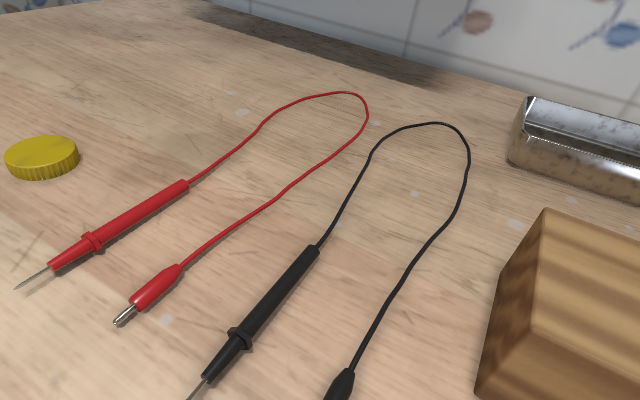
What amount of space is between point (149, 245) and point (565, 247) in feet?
0.753

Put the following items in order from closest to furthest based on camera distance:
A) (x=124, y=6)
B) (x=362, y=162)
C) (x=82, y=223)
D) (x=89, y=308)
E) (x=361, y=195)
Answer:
(x=89, y=308)
(x=82, y=223)
(x=361, y=195)
(x=362, y=162)
(x=124, y=6)

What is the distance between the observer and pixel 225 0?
0.676 m

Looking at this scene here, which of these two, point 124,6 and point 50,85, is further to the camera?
point 124,6

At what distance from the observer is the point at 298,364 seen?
0.178 meters

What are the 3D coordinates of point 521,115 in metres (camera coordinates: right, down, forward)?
(0.201, -0.084, 0.362)

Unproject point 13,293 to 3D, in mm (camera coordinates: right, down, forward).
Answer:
(-160, 49, 190)

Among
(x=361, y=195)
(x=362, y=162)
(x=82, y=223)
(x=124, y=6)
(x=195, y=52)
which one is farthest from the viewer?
(x=124, y=6)

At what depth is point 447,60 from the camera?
53.9 centimetres

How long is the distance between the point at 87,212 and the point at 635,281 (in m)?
0.306

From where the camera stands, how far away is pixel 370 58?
542 millimetres

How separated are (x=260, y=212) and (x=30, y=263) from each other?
135 millimetres

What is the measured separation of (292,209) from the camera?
0.868 ft

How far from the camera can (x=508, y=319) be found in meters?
0.171

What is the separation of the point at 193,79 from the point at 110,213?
0.229 meters

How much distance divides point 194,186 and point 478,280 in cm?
20.9

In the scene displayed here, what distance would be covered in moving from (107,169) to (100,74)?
0.612 ft

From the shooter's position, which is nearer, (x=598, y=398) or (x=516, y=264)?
(x=598, y=398)

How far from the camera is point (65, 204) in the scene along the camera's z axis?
0.797ft

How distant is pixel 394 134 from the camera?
369 mm

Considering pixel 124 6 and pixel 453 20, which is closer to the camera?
pixel 453 20

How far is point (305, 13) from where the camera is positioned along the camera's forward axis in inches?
24.06

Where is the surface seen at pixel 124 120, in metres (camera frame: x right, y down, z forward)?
(-0.179, -0.073, 0.332)
